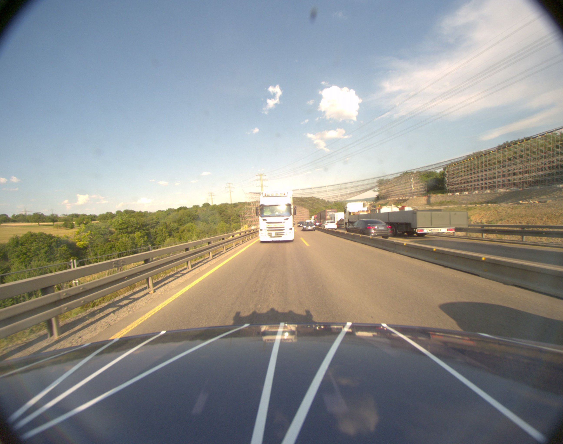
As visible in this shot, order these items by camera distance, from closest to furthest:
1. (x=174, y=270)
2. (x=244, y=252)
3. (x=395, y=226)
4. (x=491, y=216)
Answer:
(x=174, y=270) < (x=244, y=252) < (x=395, y=226) < (x=491, y=216)

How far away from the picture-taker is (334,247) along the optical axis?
11381 millimetres

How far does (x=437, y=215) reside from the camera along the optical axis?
1242 centimetres

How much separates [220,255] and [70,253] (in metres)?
102

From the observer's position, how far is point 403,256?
7708mm

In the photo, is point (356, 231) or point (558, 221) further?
point (558, 221)

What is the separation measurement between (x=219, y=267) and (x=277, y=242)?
8.28 meters

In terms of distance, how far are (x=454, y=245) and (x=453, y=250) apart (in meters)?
2.07

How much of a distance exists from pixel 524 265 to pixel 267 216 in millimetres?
12100

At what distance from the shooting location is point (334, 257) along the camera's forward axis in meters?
8.47

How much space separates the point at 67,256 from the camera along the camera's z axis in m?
72.7

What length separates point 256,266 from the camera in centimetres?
736

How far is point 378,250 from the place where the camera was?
987 cm

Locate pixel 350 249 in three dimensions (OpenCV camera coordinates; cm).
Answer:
(358, 135, 1038)

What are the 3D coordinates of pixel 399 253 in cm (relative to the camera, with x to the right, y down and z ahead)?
(473, 121, 800)

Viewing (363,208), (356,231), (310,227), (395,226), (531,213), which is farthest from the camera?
(531,213)

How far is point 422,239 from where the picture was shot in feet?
44.7

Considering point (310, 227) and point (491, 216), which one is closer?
point (310, 227)

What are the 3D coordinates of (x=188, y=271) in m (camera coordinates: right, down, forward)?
(-3.21, 1.60, 6.73)

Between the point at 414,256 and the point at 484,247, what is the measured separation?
5486 mm

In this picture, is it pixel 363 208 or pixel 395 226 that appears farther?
pixel 363 208

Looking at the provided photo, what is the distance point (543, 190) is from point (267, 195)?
320 ft

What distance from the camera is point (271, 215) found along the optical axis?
577 inches
